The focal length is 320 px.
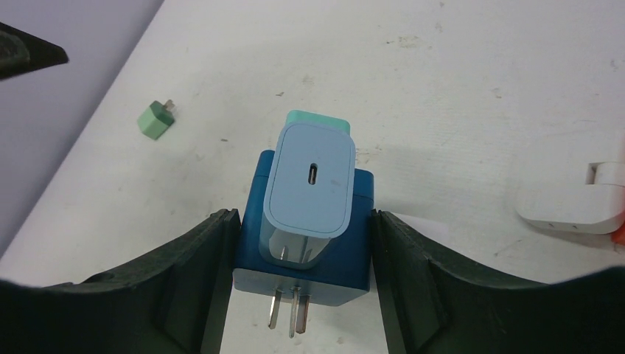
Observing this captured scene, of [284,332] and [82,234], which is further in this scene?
[82,234]

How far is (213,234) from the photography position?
0.110 meters

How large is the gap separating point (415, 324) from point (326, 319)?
18.6cm

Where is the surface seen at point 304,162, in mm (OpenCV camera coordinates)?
(-2, -5, 104)

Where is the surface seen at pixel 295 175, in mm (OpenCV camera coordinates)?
(-5, 0, 101)

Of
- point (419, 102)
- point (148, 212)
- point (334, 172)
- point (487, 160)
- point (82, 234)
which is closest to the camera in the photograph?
point (334, 172)

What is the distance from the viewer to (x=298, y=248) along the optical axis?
103 mm

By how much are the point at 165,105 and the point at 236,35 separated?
0.520 ft

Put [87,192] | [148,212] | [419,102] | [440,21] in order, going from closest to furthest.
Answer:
1. [419,102]
2. [440,21]
3. [148,212]
4. [87,192]

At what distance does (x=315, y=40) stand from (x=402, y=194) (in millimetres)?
247

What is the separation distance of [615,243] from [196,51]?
0.580 metres

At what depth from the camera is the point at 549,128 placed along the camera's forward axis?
24.3 centimetres

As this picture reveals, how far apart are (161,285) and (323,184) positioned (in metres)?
0.053

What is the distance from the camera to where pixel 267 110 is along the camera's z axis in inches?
15.68

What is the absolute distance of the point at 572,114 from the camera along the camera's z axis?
0.786 feet

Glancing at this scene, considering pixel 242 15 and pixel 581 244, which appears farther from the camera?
pixel 242 15

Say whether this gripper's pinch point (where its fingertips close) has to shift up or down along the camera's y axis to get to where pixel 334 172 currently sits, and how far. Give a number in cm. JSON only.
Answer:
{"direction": "up", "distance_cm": 2.0}

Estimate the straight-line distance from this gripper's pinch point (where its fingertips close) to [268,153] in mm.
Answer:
34

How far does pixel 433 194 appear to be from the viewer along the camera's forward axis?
261 millimetres

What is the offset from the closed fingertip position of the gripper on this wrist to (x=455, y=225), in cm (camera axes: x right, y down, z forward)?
(11.4, 1.9, 9.4)

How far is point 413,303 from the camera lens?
0.089 meters

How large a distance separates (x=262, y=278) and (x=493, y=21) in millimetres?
325

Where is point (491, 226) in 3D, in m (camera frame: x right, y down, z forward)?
(0.133, 0.037, 0.232)

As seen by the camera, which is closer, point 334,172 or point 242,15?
point 334,172

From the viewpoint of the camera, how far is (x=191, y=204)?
387mm

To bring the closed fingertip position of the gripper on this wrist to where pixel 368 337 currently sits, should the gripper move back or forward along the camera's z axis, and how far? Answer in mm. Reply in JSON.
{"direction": "forward", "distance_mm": 88}

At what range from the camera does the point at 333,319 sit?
0.834ft
